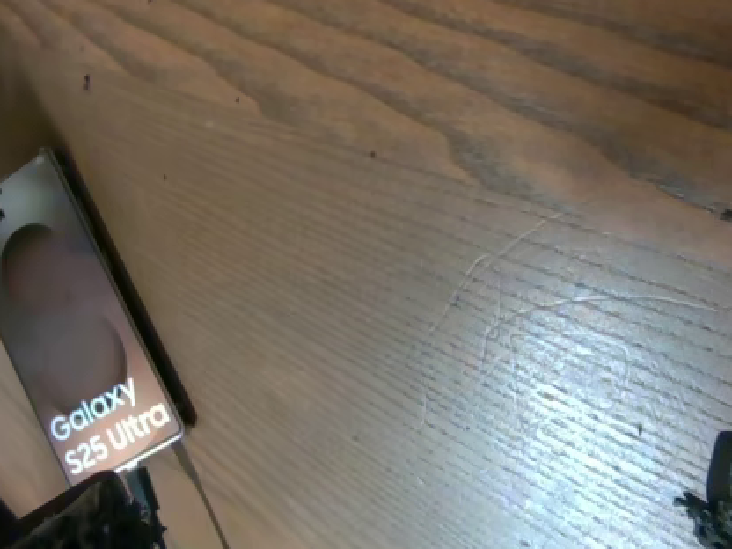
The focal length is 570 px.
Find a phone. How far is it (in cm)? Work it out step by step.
Pixel: (99, 382)
Edges: (2, 184), (138, 462)
Apparent span = √((138 - 2)² + (462 - 184)²) = 309 px
Real span ≈ 15.7 cm
Distance from the camera = focal length · real span / apparent span = 570 · 15.7 / 309 = 29.0 cm
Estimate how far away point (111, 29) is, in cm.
24.1
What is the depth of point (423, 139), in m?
0.167
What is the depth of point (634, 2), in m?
0.128
